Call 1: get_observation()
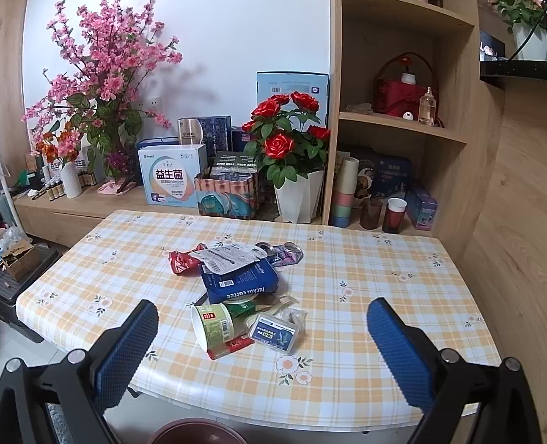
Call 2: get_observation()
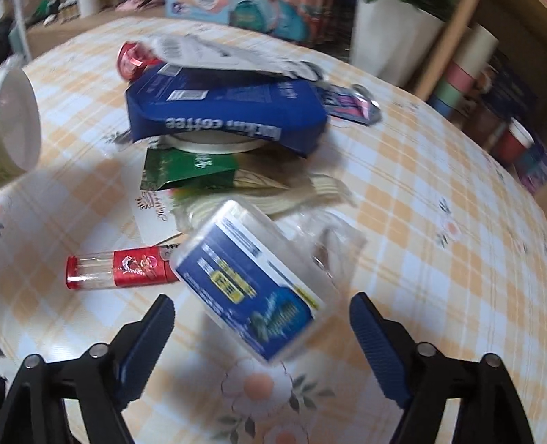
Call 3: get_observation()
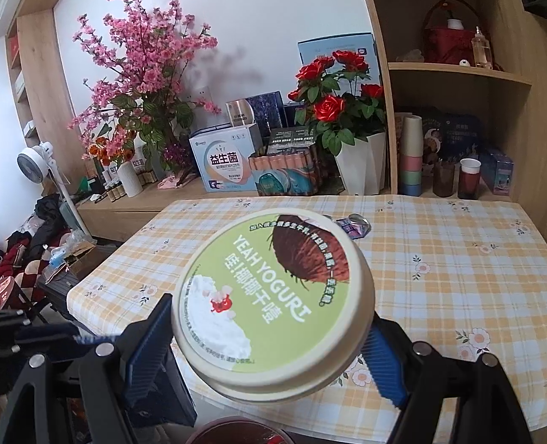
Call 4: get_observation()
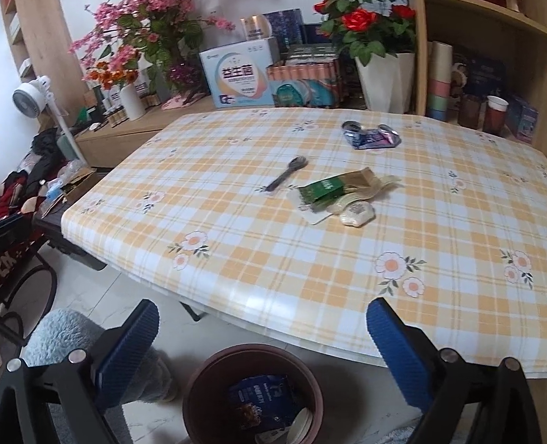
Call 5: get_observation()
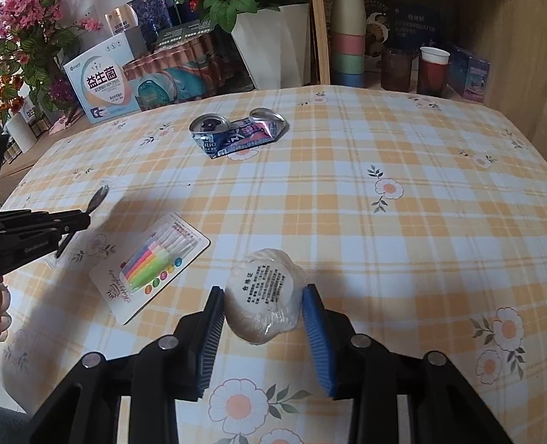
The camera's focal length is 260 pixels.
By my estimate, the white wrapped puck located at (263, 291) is 116 millimetres from the camera.
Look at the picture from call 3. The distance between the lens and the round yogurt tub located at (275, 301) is 90 millimetres.
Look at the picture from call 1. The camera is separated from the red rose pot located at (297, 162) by 759 millimetres.
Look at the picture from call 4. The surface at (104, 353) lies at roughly 62 millimetres from the camera.
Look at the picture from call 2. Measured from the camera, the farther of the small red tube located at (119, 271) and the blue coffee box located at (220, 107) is the blue coffee box.
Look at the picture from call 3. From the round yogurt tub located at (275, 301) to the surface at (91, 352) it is 69 millimetres.
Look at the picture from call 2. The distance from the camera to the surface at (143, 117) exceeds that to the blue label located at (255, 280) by 30 millimetres.
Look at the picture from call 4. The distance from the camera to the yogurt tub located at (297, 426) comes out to 417 millimetres.
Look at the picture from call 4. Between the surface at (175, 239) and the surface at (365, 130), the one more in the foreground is the surface at (175, 239).
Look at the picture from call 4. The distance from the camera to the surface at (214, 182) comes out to 471 millimetres.
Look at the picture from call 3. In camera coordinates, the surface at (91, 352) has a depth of 64 millimetres.
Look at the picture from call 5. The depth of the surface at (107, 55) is 474 millimetres.
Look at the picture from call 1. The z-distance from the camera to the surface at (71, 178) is 1069 millimetres.
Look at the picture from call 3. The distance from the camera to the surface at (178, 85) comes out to 992 millimetres.
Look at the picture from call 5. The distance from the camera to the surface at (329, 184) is 257 millimetres.
